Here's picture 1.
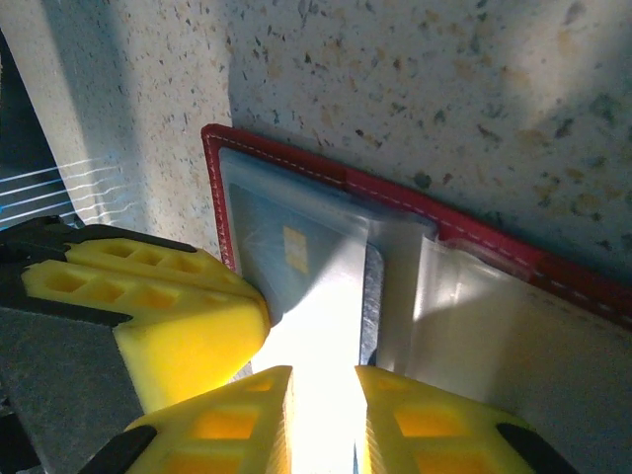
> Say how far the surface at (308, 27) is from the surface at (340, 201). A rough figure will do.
It's about 4 centimetres.
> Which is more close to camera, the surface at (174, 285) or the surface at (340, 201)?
the surface at (340, 201)
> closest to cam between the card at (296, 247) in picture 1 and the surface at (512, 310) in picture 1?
The closer one is the surface at (512, 310) in picture 1.
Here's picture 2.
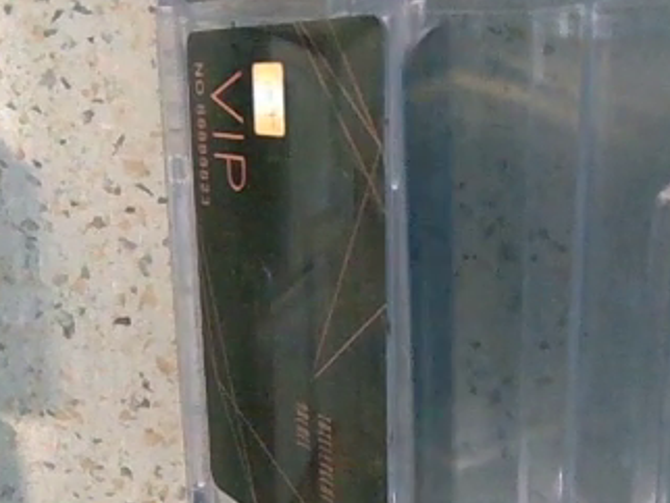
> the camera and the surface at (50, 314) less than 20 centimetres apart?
Yep
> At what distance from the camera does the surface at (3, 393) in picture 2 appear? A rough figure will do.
Roughly 18 centimetres.
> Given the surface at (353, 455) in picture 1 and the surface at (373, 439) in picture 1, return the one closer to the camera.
the surface at (373, 439) in picture 1
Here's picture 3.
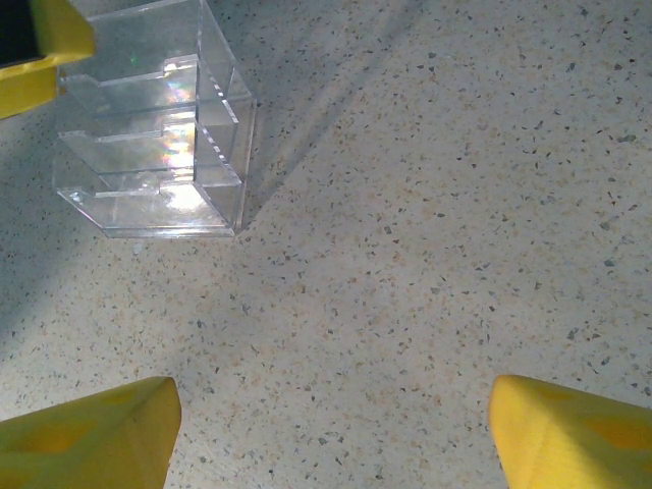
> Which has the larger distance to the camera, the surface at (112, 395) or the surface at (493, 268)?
The surface at (493, 268) is further.
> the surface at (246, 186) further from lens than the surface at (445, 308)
Yep
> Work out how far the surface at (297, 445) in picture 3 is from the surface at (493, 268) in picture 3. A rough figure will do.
Approximately 13 centimetres.
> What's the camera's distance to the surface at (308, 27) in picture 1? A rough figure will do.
8 centimetres.
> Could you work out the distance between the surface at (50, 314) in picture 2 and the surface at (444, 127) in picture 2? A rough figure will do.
My estimate is 9 centimetres.
